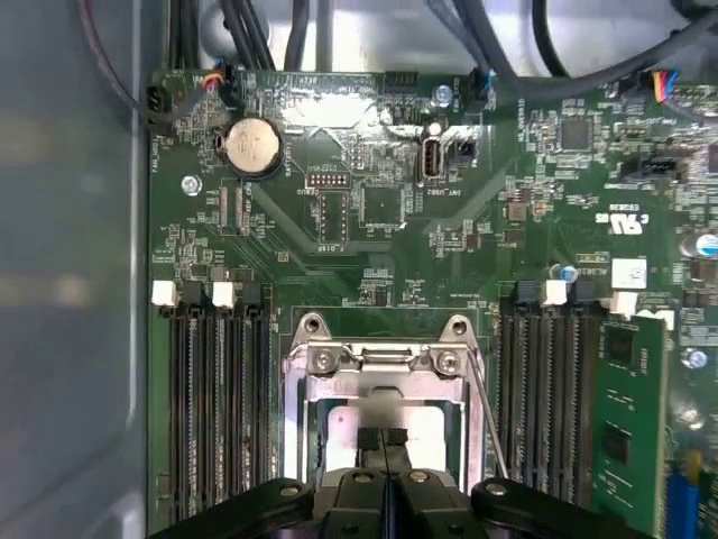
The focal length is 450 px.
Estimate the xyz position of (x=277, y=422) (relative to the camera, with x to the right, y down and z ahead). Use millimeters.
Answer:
(-30, 56, 167)

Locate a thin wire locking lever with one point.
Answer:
[488, 414]

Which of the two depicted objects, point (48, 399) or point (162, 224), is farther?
point (162, 224)

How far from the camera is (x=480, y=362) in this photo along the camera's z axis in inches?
6.61

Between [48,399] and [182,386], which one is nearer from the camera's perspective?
[48,399]

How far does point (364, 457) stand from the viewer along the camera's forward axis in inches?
5.49

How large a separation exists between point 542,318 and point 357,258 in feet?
0.236

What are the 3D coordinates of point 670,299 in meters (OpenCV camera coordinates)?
(0.121, 0.010, 0.170)

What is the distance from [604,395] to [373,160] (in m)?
0.120

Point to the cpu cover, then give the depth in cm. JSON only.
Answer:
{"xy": [337, 381], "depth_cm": 16.2}

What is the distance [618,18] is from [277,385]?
7.95 inches

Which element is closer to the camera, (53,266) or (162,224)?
(53,266)

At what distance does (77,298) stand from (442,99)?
14.0cm

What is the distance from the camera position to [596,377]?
0.161m

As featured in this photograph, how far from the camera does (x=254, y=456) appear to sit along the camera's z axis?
16.7cm

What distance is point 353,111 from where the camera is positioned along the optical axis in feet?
0.549

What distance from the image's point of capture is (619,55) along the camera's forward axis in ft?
0.595

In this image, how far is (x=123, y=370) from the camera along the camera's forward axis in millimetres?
156

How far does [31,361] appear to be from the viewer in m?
0.110
